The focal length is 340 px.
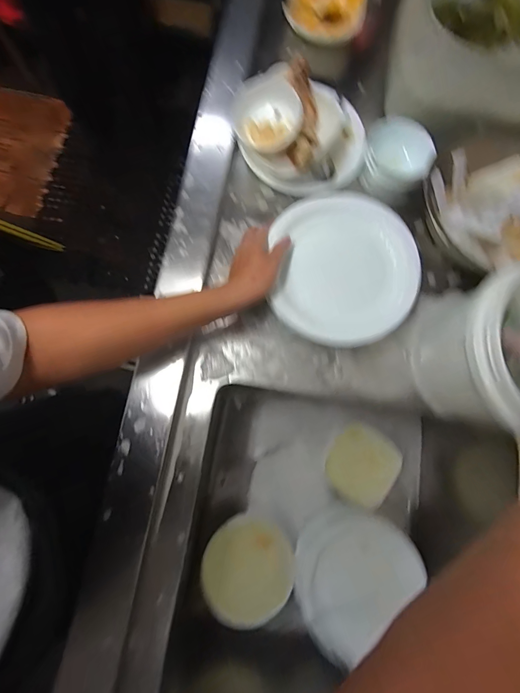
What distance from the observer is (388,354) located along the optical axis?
0.570 metres

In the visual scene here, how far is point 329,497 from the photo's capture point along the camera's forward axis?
80.0cm

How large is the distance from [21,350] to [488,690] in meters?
0.413

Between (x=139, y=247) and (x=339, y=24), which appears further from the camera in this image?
(x=139, y=247)

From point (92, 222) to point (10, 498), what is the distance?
1500mm

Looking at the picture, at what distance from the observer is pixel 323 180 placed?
565mm

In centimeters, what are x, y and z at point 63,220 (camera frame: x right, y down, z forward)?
(-90.3, -59.1, 148.3)

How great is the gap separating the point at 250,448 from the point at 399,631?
59.4cm

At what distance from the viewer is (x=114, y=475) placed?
0.502 meters

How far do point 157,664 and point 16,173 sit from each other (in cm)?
201.3

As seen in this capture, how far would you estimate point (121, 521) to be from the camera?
502 mm

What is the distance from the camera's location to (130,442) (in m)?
0.506

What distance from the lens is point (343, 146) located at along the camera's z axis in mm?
564

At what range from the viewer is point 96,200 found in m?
1.515

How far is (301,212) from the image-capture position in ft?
1.643

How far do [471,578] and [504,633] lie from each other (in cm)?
3.3

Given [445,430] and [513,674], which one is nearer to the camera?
[513,674]

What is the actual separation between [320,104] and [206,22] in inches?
42.92

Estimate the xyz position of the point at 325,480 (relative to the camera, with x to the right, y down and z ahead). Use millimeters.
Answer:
(146, 291, 806)

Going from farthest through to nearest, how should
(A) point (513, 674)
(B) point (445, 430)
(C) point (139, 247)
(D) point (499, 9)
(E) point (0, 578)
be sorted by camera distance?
(C) point (139, 247) → (B) point (445, 430) → (D) point (499, 9) → (E) point (0, 578) → (A) point (513, 674)

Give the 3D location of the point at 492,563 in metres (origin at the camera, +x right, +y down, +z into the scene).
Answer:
(0.153, 0.140, 0.244)

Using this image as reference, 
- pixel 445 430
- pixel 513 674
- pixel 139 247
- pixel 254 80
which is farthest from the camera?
pixel 139 247

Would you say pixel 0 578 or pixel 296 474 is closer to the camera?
pixel 0 578
